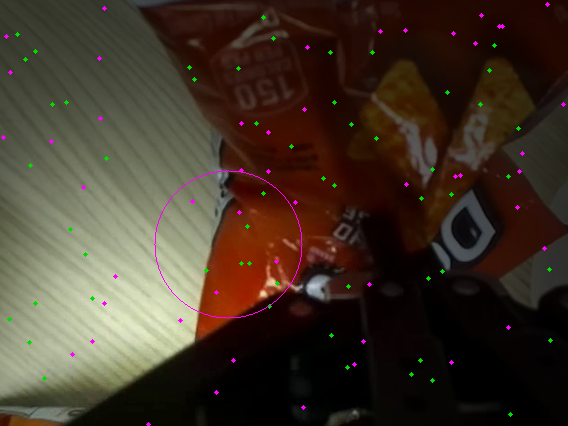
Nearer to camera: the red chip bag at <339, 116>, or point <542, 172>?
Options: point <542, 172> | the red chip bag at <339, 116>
the red chip bag at <339, 116>

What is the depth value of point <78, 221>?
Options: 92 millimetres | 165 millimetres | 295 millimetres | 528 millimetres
295 millimetres

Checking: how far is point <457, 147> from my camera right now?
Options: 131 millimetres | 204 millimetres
131 millimetres

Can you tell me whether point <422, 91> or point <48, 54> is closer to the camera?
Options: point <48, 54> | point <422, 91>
point <422, 91>

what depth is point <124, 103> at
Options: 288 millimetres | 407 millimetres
288 millimetres

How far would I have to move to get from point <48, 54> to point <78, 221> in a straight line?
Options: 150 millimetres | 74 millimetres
74 millimetres

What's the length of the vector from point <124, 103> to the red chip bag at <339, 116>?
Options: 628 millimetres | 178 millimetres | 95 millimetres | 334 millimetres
178 millimetres

